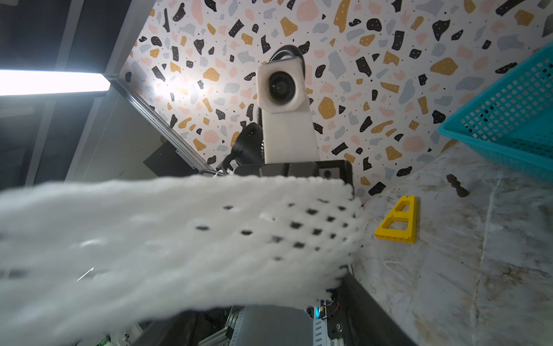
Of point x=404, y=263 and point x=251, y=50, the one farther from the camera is point x=251, y=50.
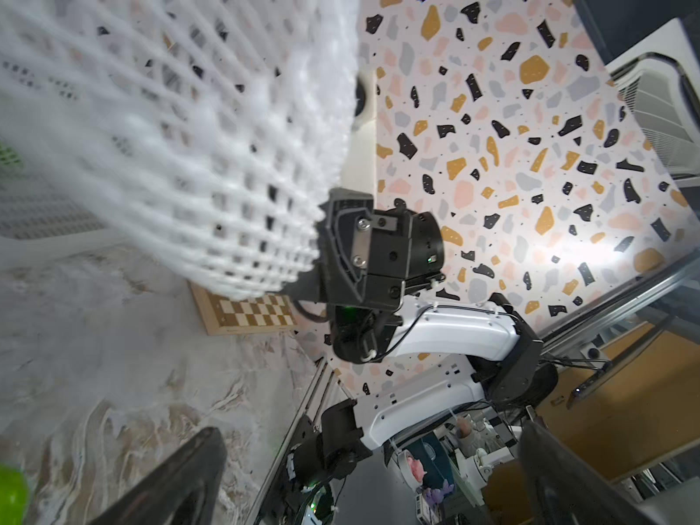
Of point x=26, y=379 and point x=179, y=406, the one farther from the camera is point x=179, y=406.
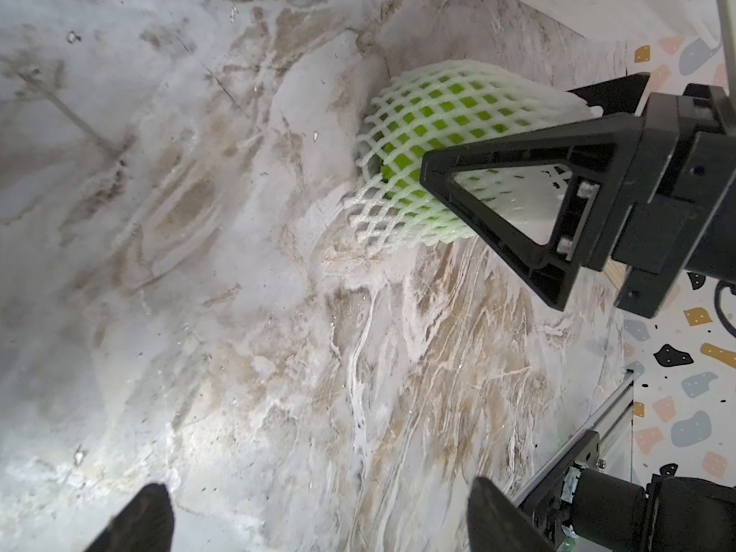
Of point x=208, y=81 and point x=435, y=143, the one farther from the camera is point x=435, y=143.
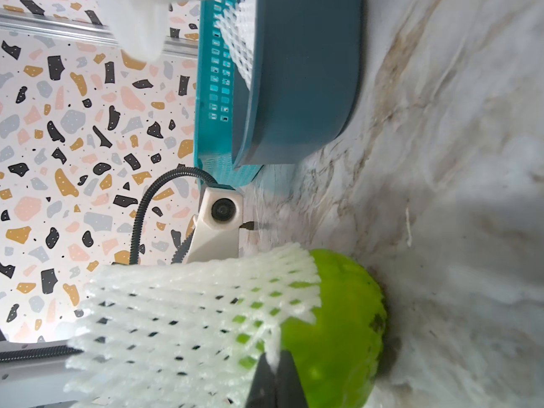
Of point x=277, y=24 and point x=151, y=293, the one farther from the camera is point x=277, y=24.
